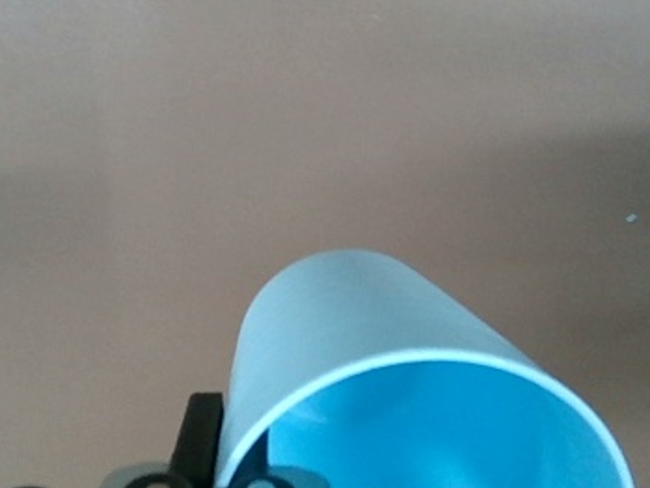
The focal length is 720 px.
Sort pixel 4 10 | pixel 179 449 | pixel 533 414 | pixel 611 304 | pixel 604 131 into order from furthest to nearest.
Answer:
pixel 611 304
pixel 604 131
pixel 4 10
pixel 533 414
pixel 179 449

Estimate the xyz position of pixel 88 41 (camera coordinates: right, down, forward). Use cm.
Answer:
(-16.4, -14.0, 48.0)

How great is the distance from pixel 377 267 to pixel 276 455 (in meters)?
0.06

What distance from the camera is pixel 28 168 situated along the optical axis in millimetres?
506

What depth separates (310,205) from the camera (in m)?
0.53

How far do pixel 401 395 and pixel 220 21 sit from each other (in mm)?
345

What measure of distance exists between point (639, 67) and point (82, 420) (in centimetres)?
50.1

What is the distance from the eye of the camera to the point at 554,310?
58.1 cm

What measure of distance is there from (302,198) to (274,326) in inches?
14.69

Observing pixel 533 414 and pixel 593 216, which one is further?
pixel 593 216

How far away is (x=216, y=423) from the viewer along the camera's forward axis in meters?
0.15

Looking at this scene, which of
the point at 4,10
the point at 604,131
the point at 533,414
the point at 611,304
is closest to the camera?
the point at 533,414

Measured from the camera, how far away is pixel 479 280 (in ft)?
1.86

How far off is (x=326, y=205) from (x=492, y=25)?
0.567 feet

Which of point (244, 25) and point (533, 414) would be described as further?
point (244, 25)

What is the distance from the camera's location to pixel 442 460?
19.5 centimetres

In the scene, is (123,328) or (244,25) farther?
(123,328)

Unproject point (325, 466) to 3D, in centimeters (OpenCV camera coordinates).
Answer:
(0.0, 6.1, 20.4)

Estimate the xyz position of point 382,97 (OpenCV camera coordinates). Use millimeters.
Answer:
(41, -104, 512)

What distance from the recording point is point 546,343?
591 millimetres

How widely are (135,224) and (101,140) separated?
0.07 metres

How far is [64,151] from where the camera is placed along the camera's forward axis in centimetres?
50.4

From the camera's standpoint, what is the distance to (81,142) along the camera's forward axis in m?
0.50
